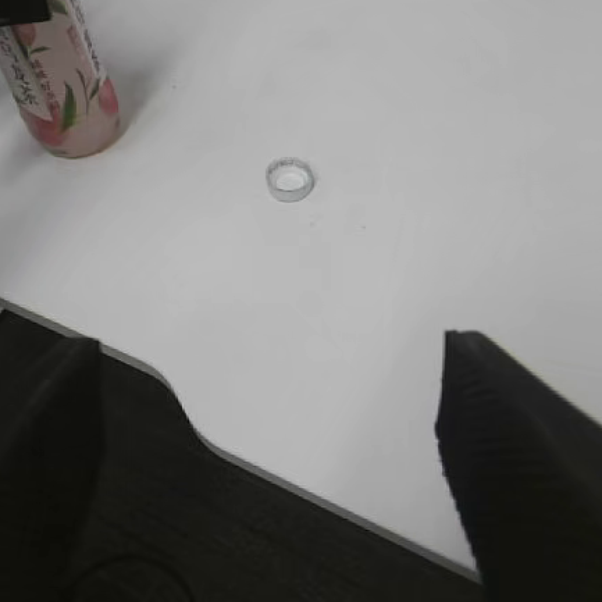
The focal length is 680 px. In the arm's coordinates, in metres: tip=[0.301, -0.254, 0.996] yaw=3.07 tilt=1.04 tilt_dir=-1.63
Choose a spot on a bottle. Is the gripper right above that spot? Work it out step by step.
Bottle: at (42, 60)
Going straight down, the gripper lands at: (274, 591)
Error right in the image ≈ -0.129 m
Error up in the image ≈ 0.265 m
Image right, in the arm's axes = (cos(yaw), sin(yaw)) = (cos(3.07), sin(3.07)) = (-0.997, 0.072)
Image up, in the arm's axes = (-sin(yaw), cos(yaw)) = (-0.072, -0.997)
Move = error right × image right + error up × image up = -0.129 × (-0.997, 0.072) + 0.265 × (-0.072, -0.997) = (0.110, -0.273) m
Target = tip + move = (0.301, -0.254) + (0.110, -0.273) = (0.411, -0.527) m
Length of the move = √(0.110² + (-0.273)²) = 0.294 m
Lined up (within 0.02 m)? 0.294 ≥ 0.02, so no
